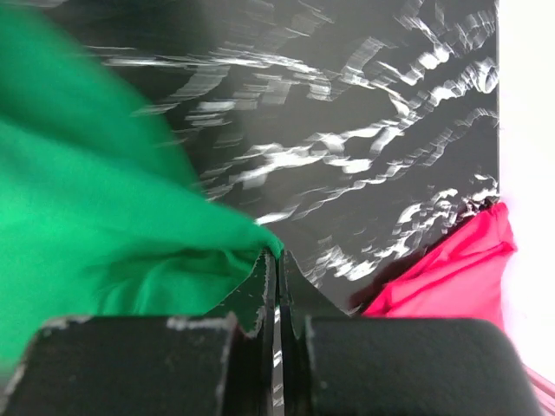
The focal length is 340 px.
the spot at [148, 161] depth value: 21.5 centimetres.
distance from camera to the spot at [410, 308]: 34.9 centimetres.
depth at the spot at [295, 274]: 11.1 centimetres.
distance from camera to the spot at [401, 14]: 27.0 centimetres.
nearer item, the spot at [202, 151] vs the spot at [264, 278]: The spot at [264, 278].
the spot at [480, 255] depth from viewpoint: 38.4 centimetres.
